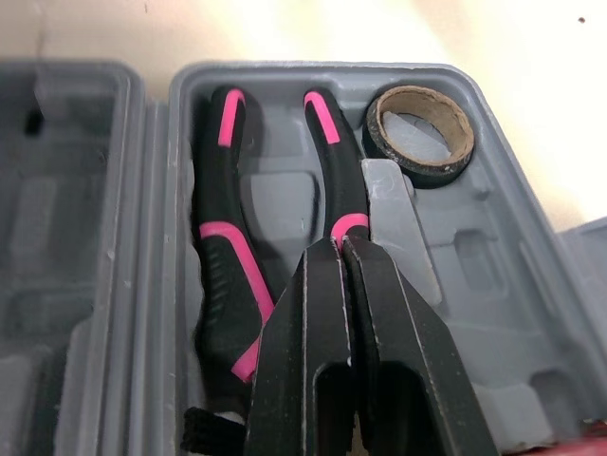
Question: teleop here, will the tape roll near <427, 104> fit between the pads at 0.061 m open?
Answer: Yep

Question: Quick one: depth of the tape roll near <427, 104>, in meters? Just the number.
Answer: 0.140

